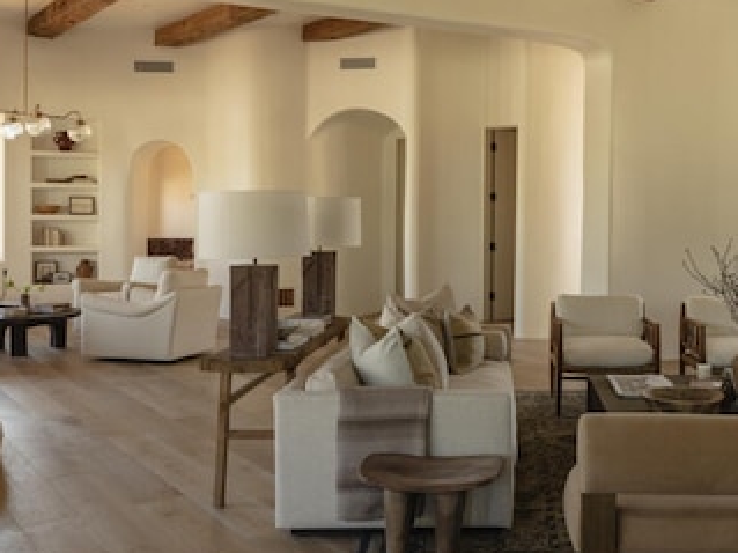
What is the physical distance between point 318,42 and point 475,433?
299 inches

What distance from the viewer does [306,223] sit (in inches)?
158

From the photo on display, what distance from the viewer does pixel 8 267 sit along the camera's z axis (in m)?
10.5

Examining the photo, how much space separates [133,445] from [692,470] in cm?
359

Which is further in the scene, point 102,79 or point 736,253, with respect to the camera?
point 102,79

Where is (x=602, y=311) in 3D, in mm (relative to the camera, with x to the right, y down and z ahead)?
(1791, 270, 5766)

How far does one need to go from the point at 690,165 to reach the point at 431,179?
3.40 metres

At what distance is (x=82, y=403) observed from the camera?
6135 mm

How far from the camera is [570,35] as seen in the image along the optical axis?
6398mm

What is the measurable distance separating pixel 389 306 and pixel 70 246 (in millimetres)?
7269

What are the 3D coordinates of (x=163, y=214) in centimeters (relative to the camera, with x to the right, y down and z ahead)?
(-285, -92, 1181)

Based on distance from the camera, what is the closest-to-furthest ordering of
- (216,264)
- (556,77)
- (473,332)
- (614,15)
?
(473,332) → (614,15) → (556,77) → (216,264)

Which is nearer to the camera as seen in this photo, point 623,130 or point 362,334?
point 362,334

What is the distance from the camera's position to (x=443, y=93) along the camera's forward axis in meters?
9.17

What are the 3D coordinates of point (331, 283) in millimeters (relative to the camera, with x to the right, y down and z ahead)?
(-212, 37, 5122)

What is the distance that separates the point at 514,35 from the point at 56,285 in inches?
243

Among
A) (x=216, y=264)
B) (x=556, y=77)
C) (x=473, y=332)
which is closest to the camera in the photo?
(x=473, y=332)

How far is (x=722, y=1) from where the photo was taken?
6.51 m

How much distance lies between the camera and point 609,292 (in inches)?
267

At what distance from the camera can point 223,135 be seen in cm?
1045

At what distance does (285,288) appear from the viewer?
34.0 feet

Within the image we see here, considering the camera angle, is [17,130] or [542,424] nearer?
[542,424]

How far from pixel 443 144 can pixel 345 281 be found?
7.69 ft
